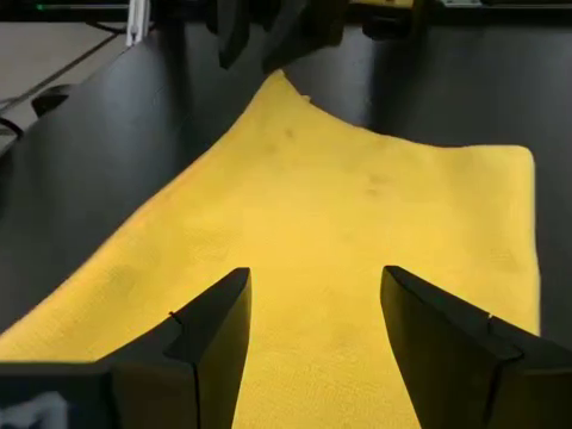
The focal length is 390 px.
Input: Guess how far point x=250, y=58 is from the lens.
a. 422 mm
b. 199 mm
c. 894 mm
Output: a
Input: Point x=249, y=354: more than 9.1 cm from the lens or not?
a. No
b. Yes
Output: b
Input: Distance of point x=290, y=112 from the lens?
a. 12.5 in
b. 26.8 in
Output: a
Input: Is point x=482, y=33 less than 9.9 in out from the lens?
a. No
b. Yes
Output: a
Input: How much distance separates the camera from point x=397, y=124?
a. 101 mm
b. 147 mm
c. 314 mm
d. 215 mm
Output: c
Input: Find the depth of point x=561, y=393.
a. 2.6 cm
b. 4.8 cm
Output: b
